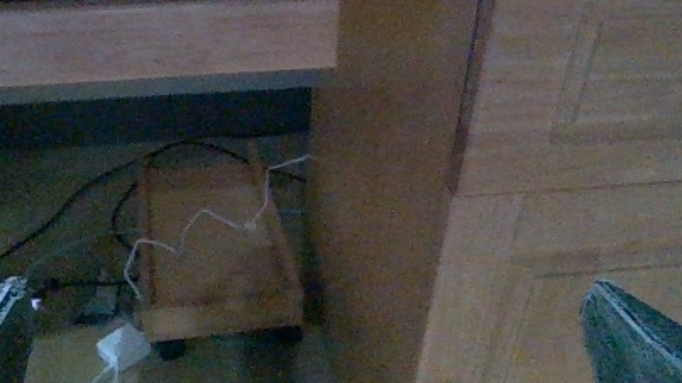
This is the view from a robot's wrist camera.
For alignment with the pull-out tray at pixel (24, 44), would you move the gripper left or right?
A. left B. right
A

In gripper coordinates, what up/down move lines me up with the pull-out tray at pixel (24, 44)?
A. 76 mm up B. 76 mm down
B

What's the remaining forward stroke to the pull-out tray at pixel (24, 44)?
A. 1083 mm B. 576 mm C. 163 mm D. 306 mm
D

